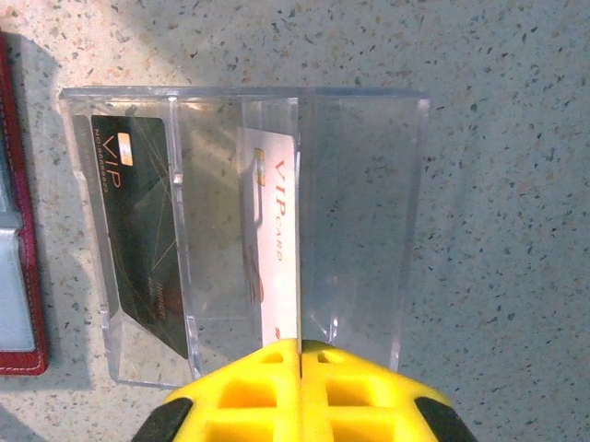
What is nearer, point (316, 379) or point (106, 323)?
point (316, 379)

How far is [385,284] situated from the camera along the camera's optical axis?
0.176m

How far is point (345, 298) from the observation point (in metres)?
0.178

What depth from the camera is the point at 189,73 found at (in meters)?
0.143

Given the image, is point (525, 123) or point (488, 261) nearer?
point (525, 123)

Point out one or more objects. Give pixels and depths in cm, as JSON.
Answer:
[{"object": "white plastic card", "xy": [272, 231], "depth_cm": 10.4}, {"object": "dark plastic card", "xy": [138, 231], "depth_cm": 12.5}]

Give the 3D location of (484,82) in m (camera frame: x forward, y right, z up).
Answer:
(0.150, 0.079, 0.060)

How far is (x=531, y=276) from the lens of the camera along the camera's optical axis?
181mm

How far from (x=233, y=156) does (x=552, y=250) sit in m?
0.160

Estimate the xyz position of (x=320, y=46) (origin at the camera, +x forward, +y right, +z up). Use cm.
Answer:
(14.2, 1.0, 7.1)

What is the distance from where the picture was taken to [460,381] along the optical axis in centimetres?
19.9

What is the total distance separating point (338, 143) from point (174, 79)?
7.1 centimetres

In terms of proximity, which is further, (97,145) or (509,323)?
(509,323)

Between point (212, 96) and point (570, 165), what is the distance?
16.2cm

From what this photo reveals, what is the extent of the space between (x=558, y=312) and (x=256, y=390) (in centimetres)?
18.8

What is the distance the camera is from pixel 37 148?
14.9 cm

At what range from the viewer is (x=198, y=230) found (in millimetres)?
162

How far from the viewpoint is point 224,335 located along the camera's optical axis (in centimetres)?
18.0
